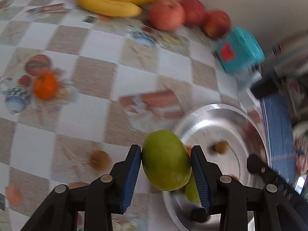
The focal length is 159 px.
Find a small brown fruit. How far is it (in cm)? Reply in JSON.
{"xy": [100, 159], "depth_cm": 16.2}
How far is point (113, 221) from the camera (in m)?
0.156
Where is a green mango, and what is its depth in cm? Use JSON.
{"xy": [166, 160], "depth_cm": 10.7}
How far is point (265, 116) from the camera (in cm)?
35.6
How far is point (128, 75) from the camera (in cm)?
23.7
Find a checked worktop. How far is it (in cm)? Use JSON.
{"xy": [89, 49], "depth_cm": 22.4}
